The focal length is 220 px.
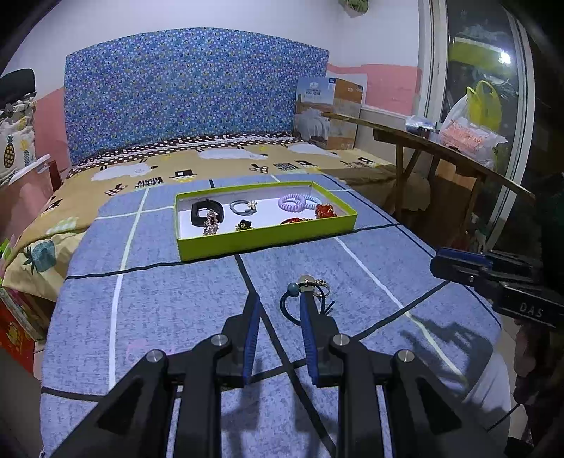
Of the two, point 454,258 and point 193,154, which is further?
point 193,154

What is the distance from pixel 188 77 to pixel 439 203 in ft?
5.751

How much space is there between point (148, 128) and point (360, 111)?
1449mm

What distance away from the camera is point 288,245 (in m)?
0.304

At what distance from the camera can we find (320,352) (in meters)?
0.074

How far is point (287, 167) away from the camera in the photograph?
87.1cm

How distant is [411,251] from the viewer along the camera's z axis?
1.059 ft

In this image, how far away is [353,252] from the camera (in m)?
0.306

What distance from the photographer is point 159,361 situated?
0.199 ft

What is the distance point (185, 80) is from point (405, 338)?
1.567 meters

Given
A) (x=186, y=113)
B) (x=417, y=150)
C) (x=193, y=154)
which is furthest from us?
(x=186, y=113)

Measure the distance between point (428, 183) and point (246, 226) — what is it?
1234 millimetres

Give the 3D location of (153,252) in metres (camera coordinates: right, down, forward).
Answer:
(-0.171, 0.014, 0.262)

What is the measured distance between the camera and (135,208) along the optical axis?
14.03 inches

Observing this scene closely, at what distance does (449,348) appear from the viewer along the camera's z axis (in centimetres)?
16.7

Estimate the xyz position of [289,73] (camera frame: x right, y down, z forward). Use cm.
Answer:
(8.3, -126.7, 126.1)

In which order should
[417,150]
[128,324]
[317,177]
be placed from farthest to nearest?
[417,150] > [317,177] > [128,324]

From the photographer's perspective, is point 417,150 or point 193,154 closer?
point 417,150

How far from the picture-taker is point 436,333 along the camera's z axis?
186mm

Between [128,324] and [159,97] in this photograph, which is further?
[159,97]

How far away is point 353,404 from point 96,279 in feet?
0.974

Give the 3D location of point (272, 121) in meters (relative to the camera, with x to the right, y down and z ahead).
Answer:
(-0.049, -0.907, 1.456)

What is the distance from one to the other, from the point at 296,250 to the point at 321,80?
138.7 centimetres
